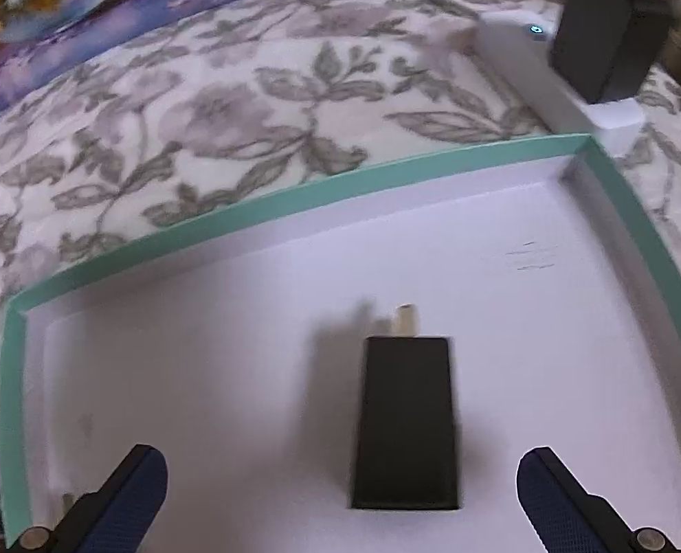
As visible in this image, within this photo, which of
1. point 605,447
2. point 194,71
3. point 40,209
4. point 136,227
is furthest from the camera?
point 194,71

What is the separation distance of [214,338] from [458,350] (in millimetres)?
99

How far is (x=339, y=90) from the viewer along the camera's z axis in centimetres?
23.4

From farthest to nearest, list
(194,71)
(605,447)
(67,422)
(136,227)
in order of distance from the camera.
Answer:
1. (194,71)
2. (136,227)
3. (67,422)
4. (605,447)

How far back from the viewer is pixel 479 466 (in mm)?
135

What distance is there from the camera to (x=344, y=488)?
0.137 m

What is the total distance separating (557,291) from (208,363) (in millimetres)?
149

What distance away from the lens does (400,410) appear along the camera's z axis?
0.112 meters

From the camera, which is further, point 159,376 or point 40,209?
point 40,209

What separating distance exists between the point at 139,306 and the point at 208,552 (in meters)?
0.113

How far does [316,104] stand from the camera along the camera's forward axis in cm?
23.0

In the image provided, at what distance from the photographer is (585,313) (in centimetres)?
15.6

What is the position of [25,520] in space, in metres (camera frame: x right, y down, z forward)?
(-0.138, 0.100, 0.121)

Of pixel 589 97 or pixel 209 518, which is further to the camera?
pixel 589 97

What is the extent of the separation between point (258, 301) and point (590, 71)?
0.638ft

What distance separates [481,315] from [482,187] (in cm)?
6.1

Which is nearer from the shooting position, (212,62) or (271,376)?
(271,376)

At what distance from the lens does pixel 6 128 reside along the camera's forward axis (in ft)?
0.967

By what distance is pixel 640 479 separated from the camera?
122 millimetres

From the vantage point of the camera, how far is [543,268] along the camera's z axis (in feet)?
0.549

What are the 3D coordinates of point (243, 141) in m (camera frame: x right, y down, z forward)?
(-0.053, -0.076, 0.223)

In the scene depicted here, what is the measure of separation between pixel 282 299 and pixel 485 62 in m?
0.199

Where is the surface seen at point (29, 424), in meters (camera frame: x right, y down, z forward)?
(-0.147, 0.065, 0.149)
